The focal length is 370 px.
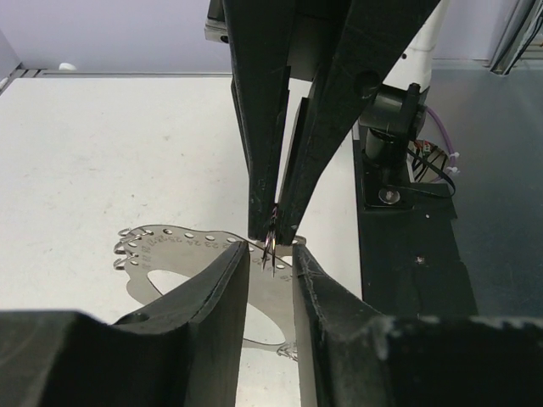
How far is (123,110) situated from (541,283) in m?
0.73

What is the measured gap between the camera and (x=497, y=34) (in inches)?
27.04

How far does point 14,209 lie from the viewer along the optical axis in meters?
0.57

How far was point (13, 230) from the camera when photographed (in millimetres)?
543

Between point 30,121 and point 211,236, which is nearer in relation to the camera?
point 211,236

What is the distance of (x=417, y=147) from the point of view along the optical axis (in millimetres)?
594

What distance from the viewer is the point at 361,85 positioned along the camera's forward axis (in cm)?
11.5

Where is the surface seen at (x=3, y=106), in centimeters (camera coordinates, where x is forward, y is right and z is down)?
(74.1, -53.2, -19.3)

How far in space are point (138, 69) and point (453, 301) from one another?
30.88 inches

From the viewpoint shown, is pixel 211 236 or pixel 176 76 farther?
pixel 176 76

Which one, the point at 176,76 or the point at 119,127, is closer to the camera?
the point at 119,127

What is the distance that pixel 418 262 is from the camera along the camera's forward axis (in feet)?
1.52

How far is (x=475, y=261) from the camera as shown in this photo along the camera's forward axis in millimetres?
462

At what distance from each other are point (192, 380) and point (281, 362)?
1.226 feet

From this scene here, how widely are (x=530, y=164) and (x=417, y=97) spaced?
0.891 feet

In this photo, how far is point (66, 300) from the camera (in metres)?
0.47

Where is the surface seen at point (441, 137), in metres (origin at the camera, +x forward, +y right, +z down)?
(0.609, 0.287, -0.111)
